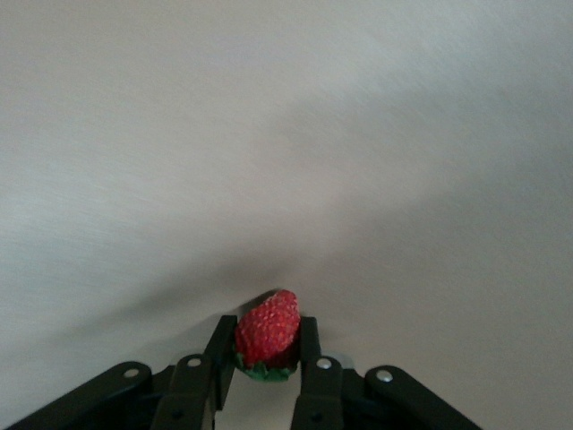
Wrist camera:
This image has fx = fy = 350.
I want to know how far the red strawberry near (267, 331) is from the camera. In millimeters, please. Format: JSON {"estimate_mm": 137}
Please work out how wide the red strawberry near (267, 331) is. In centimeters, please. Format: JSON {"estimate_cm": 2.6}
